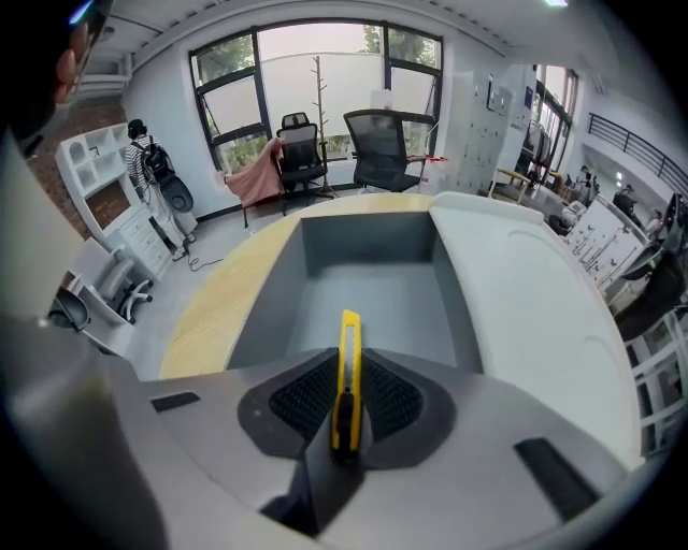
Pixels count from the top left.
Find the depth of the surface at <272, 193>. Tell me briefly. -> Estimated at 1.64m.
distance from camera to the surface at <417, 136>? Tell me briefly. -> Roughly 2.18m.
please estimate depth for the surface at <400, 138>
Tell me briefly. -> Around 0.85m.
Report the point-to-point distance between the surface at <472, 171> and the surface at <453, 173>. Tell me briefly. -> Best guess: 0.33m.
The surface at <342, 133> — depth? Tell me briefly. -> 2.05m from the camera.
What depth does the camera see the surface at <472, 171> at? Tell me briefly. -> The camera is 1.94m from the surface at <472, 171>.
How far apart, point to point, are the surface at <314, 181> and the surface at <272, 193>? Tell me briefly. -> roughly 0.74m
